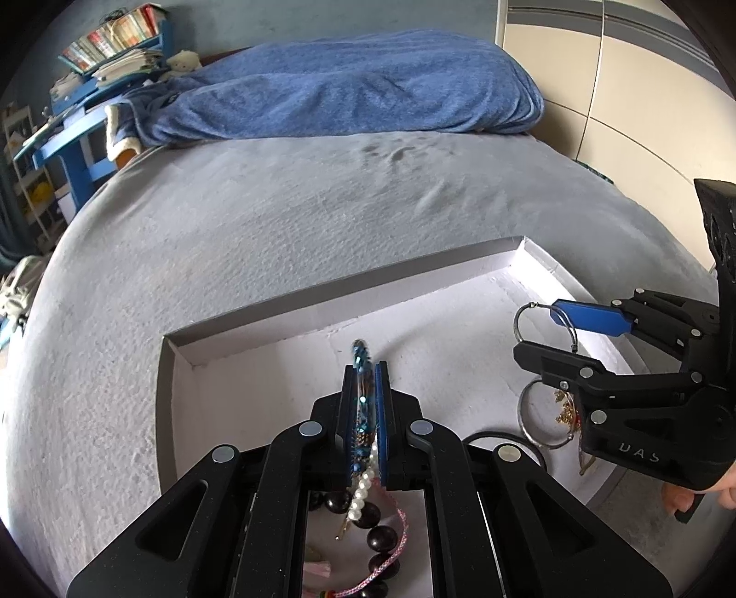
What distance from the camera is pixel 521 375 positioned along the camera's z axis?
0.17 metres

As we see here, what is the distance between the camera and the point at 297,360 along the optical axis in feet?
0.58

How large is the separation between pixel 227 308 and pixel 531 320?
0.802 ft

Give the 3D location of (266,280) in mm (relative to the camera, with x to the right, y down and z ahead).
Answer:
(-88, -21, 234)

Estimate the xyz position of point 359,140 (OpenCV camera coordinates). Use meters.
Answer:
(-0.019, -0.369, 0.566)

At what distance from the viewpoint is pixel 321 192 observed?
34.7 cm

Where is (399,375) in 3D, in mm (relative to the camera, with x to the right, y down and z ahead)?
(19, 44, 171)

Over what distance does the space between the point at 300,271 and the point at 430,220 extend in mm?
161

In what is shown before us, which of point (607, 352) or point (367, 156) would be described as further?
point (367, 156)

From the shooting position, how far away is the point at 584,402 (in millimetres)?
90

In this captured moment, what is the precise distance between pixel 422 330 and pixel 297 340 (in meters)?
0.09

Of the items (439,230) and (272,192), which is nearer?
(439,230)

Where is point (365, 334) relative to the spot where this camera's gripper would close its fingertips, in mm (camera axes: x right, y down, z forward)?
(-1, -15, 61)

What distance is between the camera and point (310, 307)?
178mm

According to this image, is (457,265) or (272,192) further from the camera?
(272,192)

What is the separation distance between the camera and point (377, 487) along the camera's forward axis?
12.2cm

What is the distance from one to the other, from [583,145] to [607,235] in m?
1.16

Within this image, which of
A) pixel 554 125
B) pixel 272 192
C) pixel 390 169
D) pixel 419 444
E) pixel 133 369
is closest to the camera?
pixel 419 444

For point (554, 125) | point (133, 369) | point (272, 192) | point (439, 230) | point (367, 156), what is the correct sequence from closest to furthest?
point (133, 369)
point (439, 230)
point (272, 192)
point (367, 156)
point (554, 125)

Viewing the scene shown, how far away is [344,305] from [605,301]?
273mm

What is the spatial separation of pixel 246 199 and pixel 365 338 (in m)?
0.27

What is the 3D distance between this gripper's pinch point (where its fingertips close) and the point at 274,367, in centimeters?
7.3

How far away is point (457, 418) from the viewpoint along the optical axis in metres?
0.15

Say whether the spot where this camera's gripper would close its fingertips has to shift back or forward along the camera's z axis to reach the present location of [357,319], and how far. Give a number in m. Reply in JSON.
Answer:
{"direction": "forward", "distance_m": 0.068}

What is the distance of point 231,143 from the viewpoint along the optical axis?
1.914 feet

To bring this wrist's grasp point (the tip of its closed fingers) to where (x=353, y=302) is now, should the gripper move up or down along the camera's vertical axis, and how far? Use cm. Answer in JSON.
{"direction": "up", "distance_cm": 3.6}

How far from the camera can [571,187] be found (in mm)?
460
